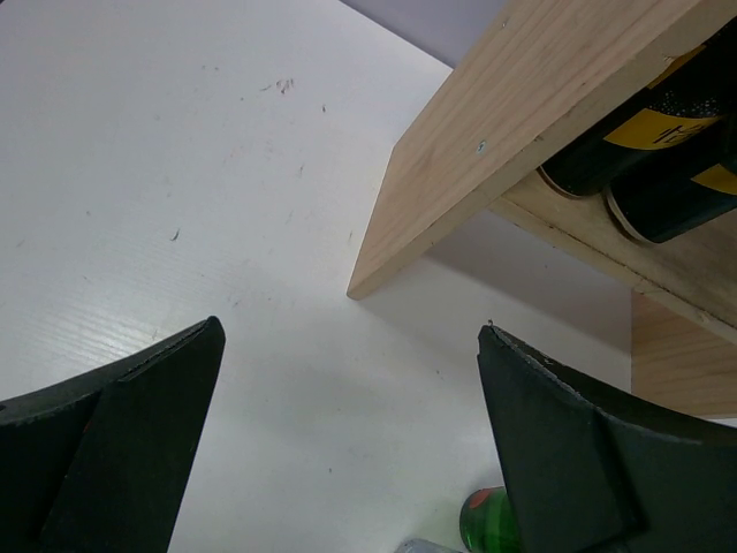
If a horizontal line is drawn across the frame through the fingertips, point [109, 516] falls below it.
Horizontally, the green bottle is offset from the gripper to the right.
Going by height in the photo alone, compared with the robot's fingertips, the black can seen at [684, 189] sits higher.
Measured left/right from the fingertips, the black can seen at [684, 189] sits 17.8 cm to the right.
